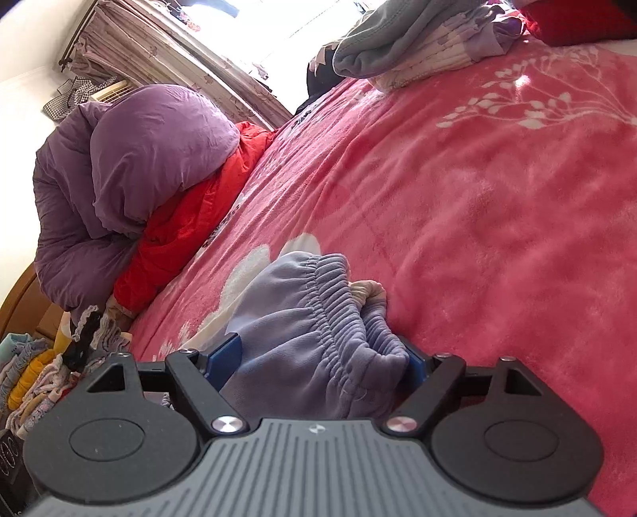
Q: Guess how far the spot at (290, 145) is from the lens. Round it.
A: 61 centimetres
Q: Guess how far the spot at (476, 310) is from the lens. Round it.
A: 12 centimetres
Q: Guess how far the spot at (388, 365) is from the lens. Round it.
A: 11 centimetres
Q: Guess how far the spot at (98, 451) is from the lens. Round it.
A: 4 centimetres
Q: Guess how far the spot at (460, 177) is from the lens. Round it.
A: 18 centimetres
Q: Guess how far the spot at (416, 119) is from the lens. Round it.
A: 26 centimetres
